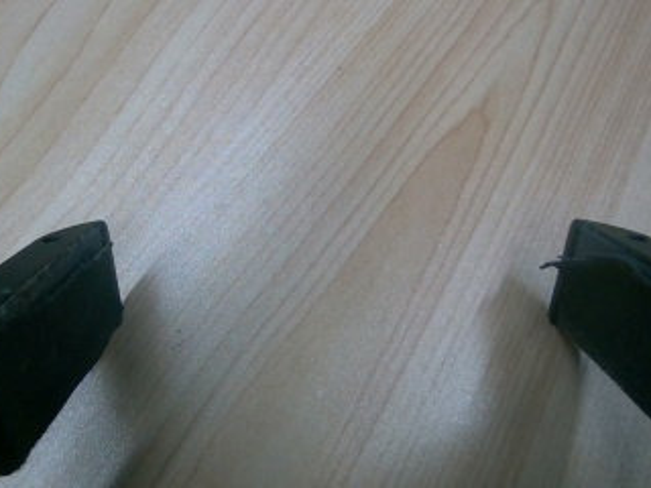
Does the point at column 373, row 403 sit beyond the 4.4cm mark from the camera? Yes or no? yes
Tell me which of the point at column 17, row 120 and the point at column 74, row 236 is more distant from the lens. Looks like the point at column 17, row 120.
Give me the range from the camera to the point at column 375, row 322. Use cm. Approximately 9.9cm.
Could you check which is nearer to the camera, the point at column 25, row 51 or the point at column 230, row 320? Pretty sure it's the point at column 230, row 320.
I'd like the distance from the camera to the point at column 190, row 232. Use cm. 10.4cm or so.
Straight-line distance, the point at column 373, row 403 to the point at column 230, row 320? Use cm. Just about 3.5cm.
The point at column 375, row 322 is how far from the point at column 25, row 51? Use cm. About 12.3cm, straight-line.
